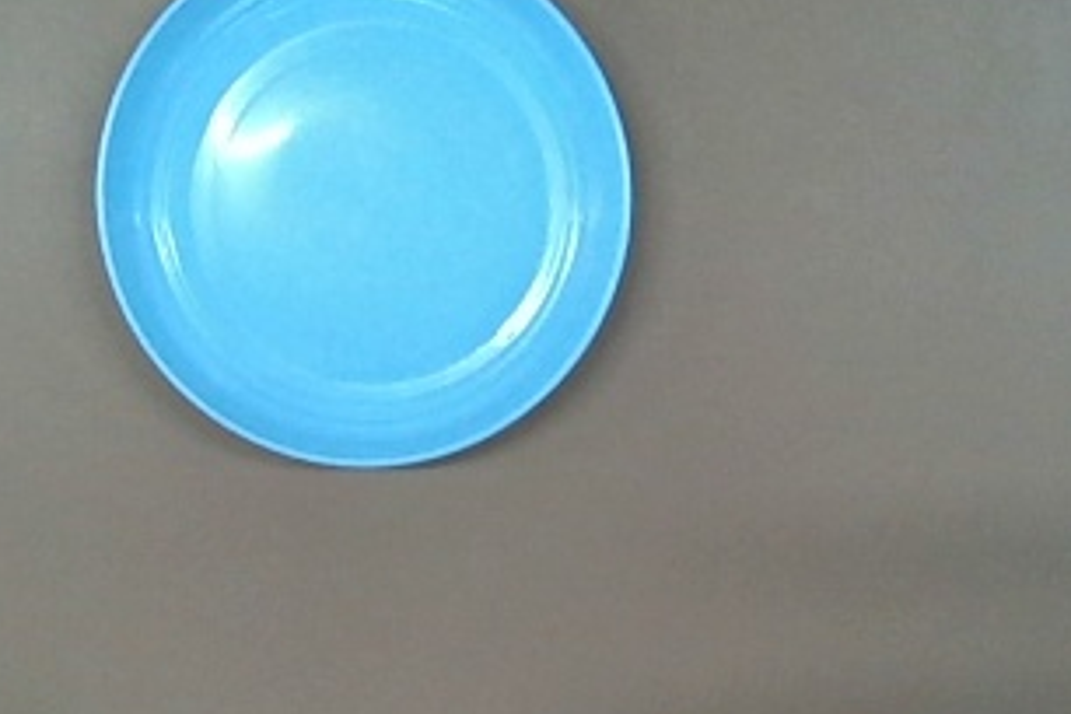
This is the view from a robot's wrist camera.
**Tell me if the blue plate would slide into a 350 millimeters opening without touching the sides.**
yes

